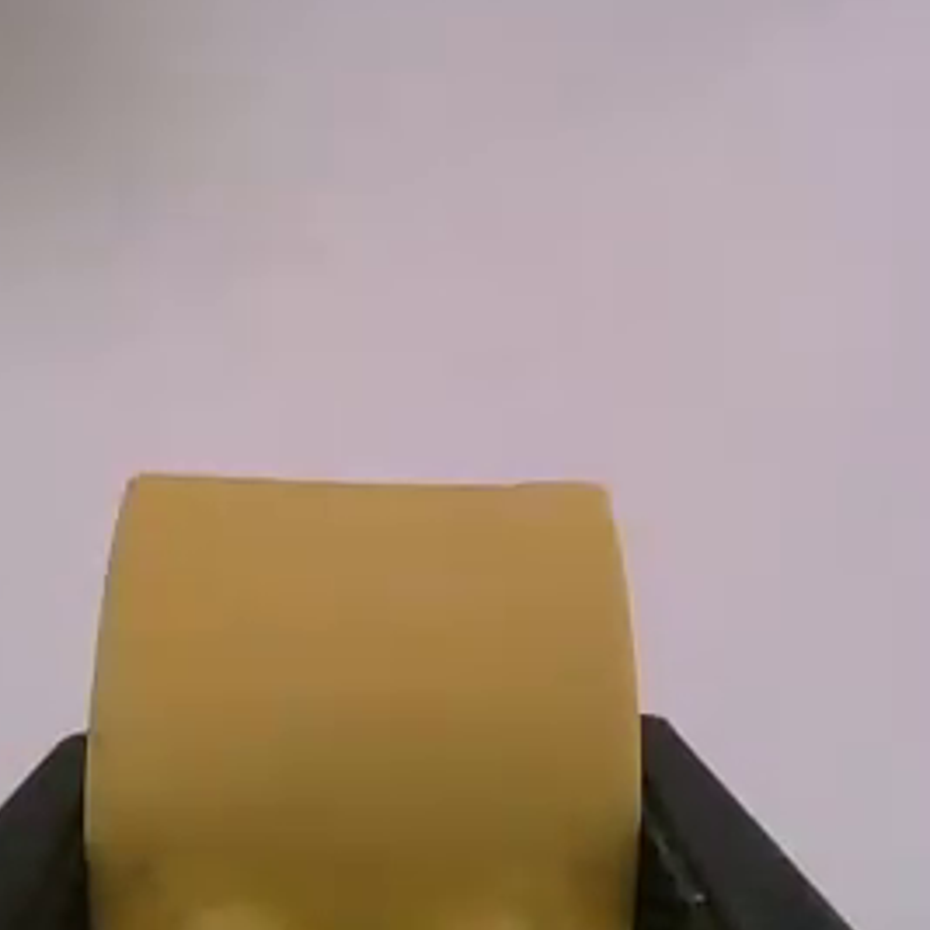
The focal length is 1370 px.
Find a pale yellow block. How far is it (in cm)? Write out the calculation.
Pixel: (360, 733)
Edges: (88, 804), (639, 804)
Size in the image = 639 - 88 = 551 px
Physical size ≈ 3.2 cm
Depth = focal length × physical size / size in the image = 1370 × 3.2 / 551 = 8.0 cm
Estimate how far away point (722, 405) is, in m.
0.216
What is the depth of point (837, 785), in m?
0.278
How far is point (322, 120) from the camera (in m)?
0.168
